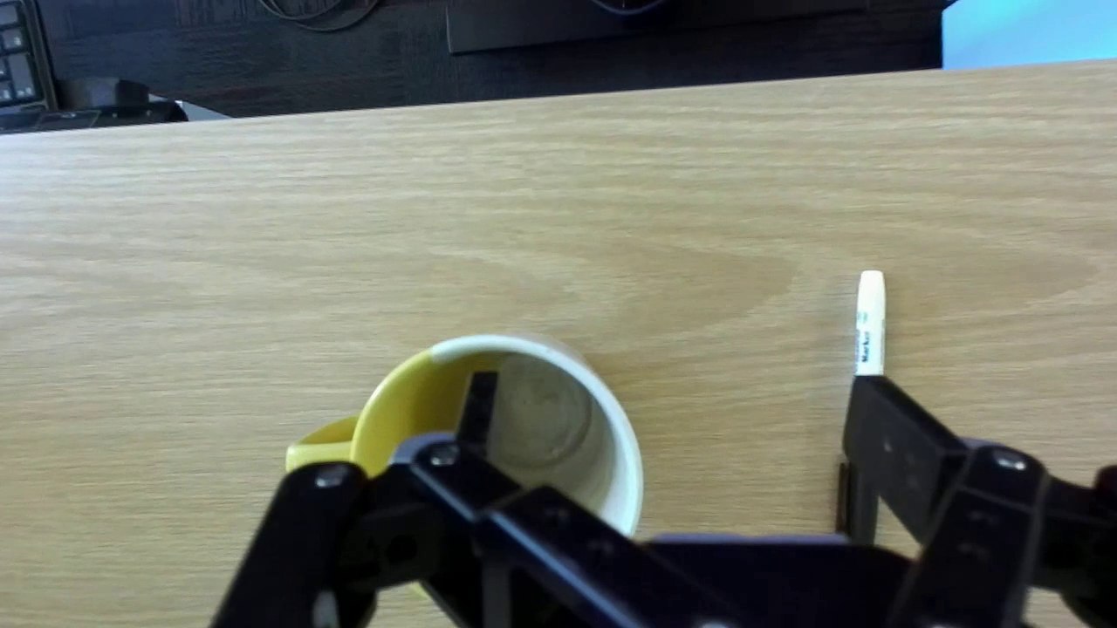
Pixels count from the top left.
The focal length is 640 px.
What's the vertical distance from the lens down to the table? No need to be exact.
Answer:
It's 308 mm up.
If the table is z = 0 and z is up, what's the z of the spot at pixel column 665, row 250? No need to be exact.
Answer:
Its height is 0 mm.
